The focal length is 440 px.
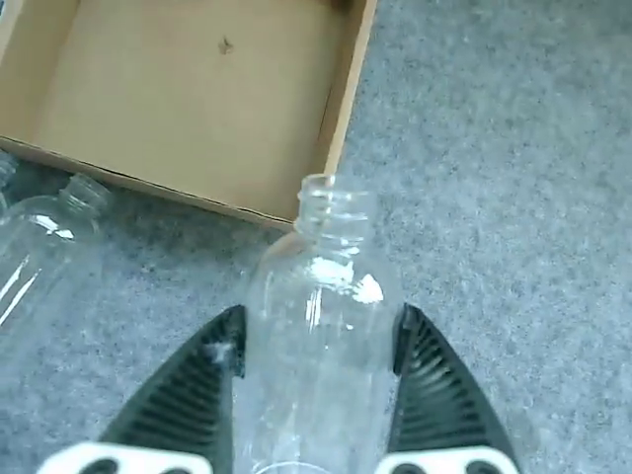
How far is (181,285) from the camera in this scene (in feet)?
0.745

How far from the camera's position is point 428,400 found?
0.090 meters

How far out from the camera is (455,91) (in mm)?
279

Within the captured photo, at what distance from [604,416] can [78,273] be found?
30.9 cm

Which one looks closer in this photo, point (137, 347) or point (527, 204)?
point (137, 347)

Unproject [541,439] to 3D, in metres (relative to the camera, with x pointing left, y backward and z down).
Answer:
(-0.125, -0.260, 0.118)

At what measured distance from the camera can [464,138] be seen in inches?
10.84

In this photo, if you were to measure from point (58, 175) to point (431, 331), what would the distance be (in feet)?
0.660

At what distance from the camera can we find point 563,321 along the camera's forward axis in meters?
0.274

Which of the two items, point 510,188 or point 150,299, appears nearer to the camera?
point 150,299

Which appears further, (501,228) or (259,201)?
(501,228)

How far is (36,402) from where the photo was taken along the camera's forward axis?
0.206 metres

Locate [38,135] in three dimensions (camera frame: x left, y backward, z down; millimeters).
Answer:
(142, -220, -50)

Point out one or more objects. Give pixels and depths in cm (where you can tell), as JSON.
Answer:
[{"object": "uncapped bottle", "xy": [321, 276]}, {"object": "cardboard box", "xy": [344, 118], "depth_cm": 21.5}]

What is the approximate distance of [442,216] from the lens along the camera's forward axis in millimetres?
265

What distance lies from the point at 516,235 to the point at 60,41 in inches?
10.77

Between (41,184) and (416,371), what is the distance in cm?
20.8

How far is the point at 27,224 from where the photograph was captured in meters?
0.215
